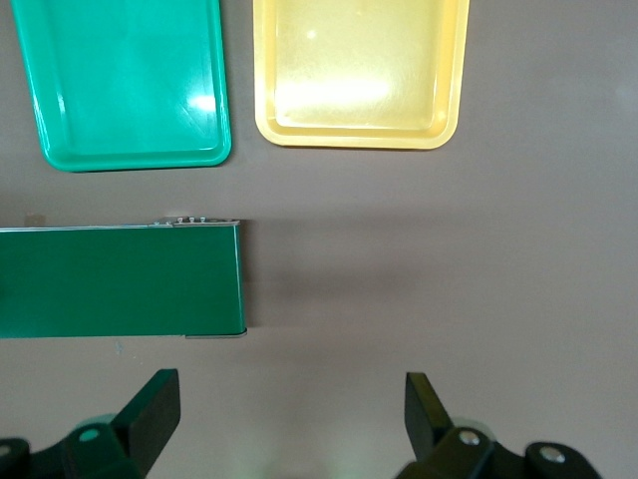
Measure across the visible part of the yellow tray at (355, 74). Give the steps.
Physical size ≈ 26.5 cm
Opposite edges: (255, 74), (461, 74)
Apparent size = 461 − 255 = 206 px
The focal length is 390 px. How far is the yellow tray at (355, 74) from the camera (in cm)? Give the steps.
Distance from the camera = focal length × physical size ÷ apparent size = 390 × 26.5 ÷ 206 = 50.2 cm
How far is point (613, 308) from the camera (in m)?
0.592
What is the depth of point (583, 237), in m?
0.565
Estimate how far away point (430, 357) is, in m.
0.607
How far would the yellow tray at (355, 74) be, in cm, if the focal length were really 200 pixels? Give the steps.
Distance from the camera = focal length × physical size ÷ apparent size = 200 × 26.5 ÷ 206 = 25.7 cm
